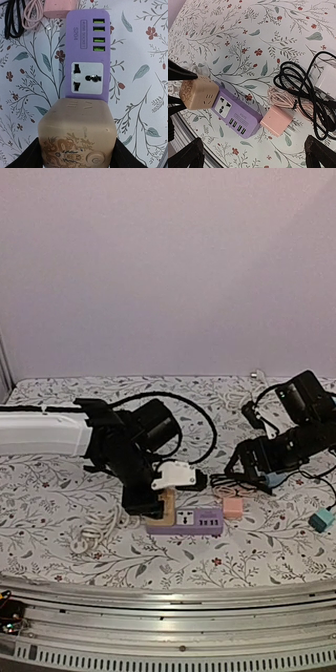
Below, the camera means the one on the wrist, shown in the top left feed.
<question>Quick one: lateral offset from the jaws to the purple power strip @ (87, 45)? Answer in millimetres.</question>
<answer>12 millimetres to the right.</answer>
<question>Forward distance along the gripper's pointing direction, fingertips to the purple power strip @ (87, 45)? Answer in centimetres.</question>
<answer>Approximately 6.5 centimetres.</answer>
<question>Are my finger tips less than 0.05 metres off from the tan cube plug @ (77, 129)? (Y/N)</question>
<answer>Y.</answer>
